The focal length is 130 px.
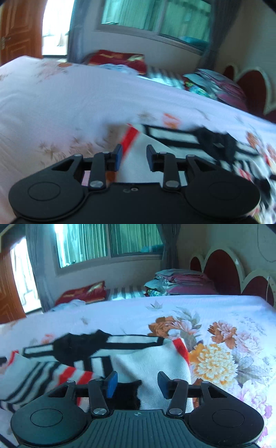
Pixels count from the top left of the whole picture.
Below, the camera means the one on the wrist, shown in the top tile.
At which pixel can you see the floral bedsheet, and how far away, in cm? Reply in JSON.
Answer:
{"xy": [69, 107], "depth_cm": 25.3}

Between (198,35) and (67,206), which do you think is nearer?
(67,206)

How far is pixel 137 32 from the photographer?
1461mm

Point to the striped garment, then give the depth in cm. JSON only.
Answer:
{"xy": [172, 137], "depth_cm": 24.4}

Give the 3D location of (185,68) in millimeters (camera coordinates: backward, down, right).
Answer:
(-1666, -710, 732)

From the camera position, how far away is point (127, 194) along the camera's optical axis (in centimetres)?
5.3

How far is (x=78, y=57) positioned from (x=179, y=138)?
1.794 meters

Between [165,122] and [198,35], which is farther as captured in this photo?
[198,35]

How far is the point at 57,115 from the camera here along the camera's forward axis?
0.225 meters

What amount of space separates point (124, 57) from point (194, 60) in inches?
40.05

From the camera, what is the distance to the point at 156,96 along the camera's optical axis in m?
0.369

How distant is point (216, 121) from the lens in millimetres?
342

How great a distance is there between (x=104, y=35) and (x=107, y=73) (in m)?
1.443

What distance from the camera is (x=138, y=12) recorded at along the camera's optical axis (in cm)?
139.5

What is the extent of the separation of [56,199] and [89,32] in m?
1.929

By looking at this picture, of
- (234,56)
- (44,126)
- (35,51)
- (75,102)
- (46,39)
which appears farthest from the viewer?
(46,39)

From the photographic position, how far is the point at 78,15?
1.154 m

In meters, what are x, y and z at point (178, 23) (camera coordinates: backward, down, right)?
(-1.504, -1.457, 0.676)

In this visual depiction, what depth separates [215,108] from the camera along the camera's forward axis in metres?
0.410
